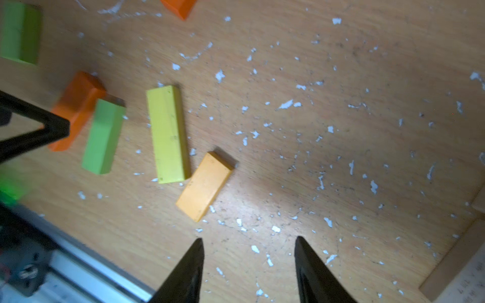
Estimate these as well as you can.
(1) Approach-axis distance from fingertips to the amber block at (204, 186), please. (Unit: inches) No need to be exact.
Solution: 3 inches
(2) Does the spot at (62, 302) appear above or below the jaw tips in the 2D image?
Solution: below
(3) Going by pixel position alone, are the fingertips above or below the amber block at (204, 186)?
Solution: below
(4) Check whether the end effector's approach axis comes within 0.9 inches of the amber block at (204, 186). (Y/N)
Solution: N
